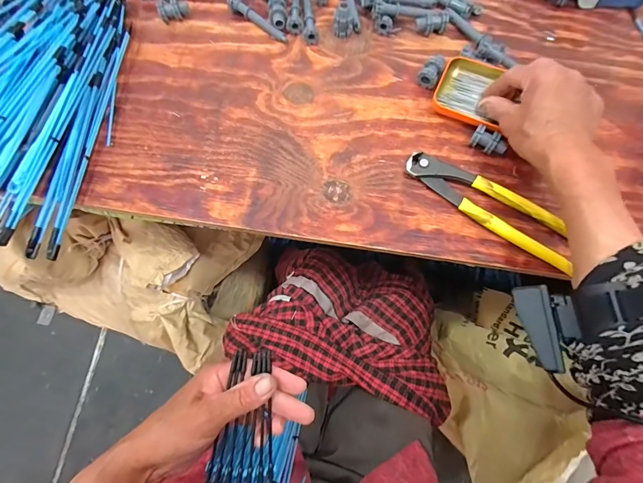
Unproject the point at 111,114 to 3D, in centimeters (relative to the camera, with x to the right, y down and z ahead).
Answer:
(-26.0, -15.7, 43.5)

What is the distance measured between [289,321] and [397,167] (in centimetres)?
28.8

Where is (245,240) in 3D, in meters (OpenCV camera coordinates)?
(-0.167, -0.003, 0.771)

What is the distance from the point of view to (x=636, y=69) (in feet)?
1.40

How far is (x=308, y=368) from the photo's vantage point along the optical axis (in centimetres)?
50.7

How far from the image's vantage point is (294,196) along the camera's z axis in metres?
0.39

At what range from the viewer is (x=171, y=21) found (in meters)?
0.47

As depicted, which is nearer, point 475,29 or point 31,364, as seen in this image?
point 475,29

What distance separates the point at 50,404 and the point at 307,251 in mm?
1067

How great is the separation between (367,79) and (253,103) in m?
0.14

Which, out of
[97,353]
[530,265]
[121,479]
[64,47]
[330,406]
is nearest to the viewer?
[121,479]

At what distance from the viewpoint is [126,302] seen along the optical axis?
84.2 cm

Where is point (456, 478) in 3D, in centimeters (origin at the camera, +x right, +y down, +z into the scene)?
(37.3, 65.5, 97.0)

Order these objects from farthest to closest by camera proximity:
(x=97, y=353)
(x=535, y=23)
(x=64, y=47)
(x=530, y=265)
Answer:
(x=97, y=353) → (x=535, y=23) → (x=64, y=47) → (x=530, y=265)

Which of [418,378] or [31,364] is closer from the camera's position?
[418,378]

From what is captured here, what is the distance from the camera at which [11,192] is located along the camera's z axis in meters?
0.40

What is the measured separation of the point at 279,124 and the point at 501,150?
25.3cm

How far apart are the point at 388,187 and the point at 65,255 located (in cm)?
69.6

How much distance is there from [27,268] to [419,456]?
2.723 ft

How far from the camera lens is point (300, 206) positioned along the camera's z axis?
0.39 meters

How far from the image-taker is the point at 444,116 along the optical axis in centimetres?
41.2

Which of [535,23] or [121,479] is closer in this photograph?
[121,479]

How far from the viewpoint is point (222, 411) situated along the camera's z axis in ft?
0.96
